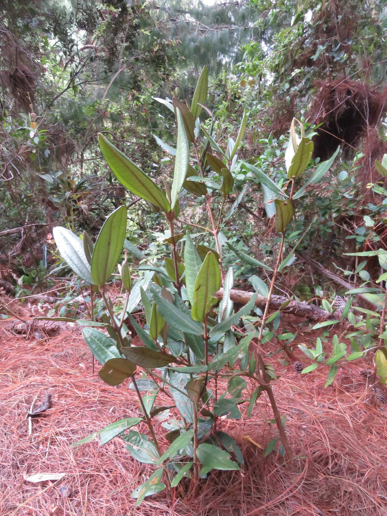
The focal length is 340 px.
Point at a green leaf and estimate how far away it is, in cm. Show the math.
Location: (180, 162)
Edge pixels: (174, 208), (178, 109)
Size in the image = √((178 − 174)² + (208 − 109)²) = 99 px
True size ≈ 16.5 cm
Distance from the camera = focal length × true size ÷ size in the image = 340 × 16.5 ÷ 99 = 56.7 cm
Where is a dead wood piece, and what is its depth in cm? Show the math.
Location: (278, 303)
Edge pixels: (216, 292), (333, 316)
Size in the image = √((333 − 216)² + (316 − 292)²) = 119 px
True size ≈ 49.2 cm
Distance from the camera = focal length × true size ÷ size in the image = 340 × 49.2 ÷ 119 = 140.6 cm
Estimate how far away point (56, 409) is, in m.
1.084
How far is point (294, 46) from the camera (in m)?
2.026
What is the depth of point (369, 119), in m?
1.905
